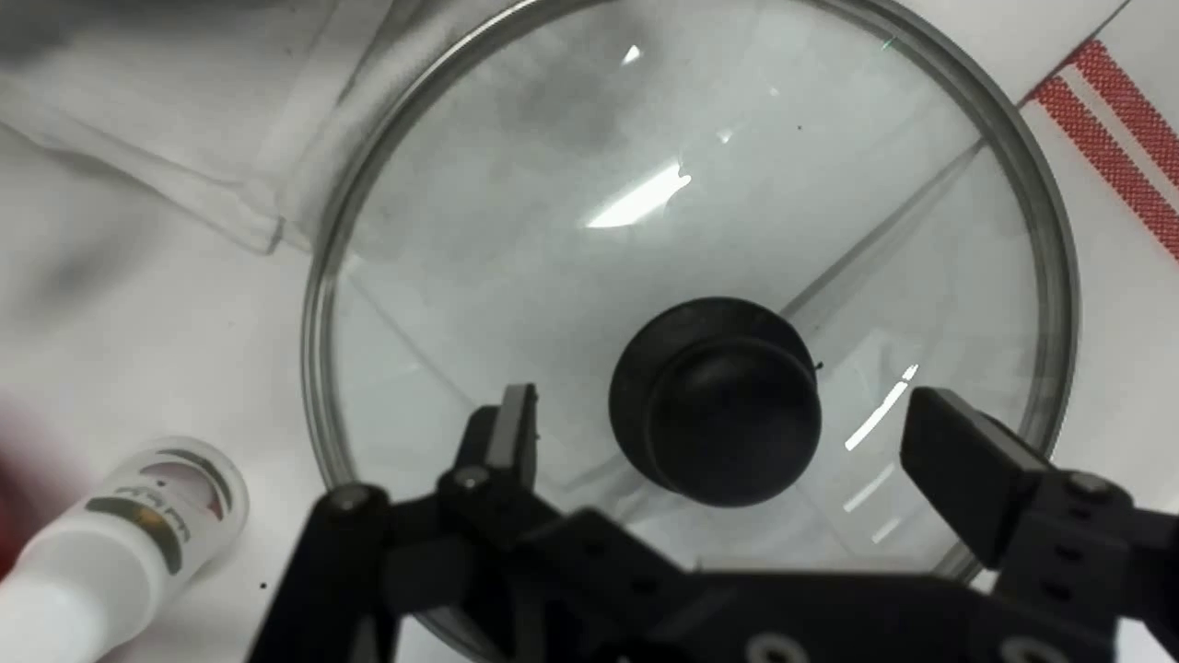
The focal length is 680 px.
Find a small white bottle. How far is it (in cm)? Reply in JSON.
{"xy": [137, 544], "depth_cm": 18.1}
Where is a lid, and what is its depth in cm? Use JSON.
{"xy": [681, 266], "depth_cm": 22.1}
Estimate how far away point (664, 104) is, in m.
0.210
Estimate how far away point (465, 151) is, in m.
0.212
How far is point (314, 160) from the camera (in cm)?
21.2
